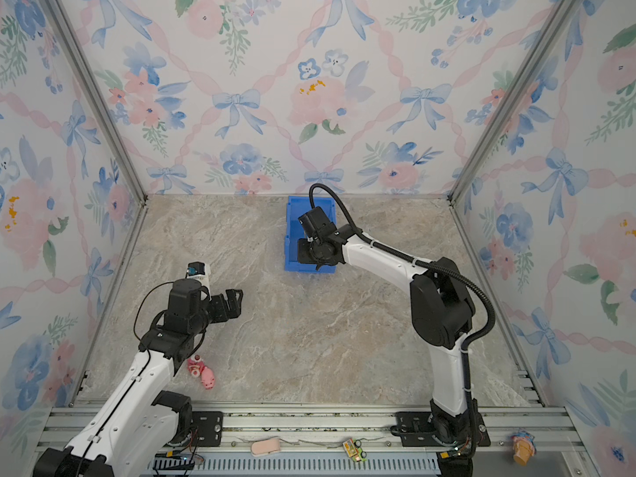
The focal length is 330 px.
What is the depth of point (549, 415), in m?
0.787
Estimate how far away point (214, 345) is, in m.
0.881
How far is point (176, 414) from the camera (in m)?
0.640
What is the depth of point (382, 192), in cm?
125.2
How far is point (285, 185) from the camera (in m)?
1.224
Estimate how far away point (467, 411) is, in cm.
64.2
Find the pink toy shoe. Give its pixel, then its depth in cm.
(195, 365), 80.6 cm
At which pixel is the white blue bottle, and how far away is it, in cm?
(197, 270), 74.3 cm
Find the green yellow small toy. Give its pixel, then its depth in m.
(353, 448), 0.711 m
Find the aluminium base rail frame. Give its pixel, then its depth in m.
(262, 440), 0.736 m
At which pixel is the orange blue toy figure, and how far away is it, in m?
(524, 444), 0.711 m
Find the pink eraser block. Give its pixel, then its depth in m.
(262, 446), 0.714 m
